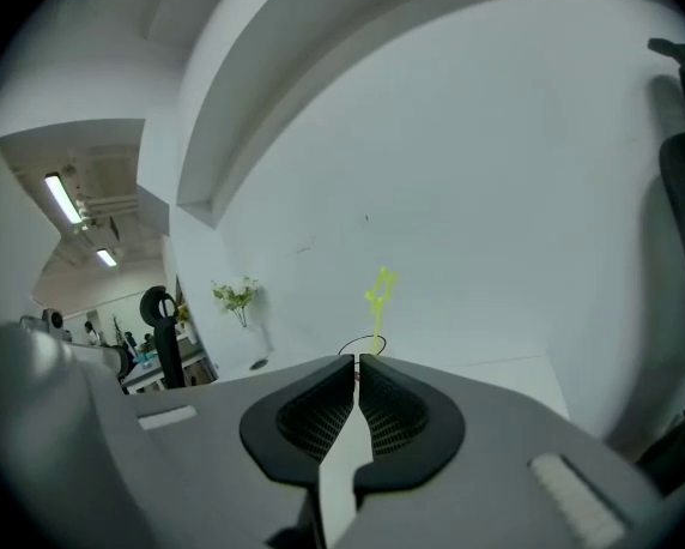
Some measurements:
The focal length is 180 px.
distance the surface at 430,132 to the surface at 482,313 = 0.26 metres.
depth to the surface at 448,279 = 0.23 metres.
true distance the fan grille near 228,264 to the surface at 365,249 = No fan grille in this image.
true distance the surface at 307,392 to the stick near 381,295 = 0.25 metres.
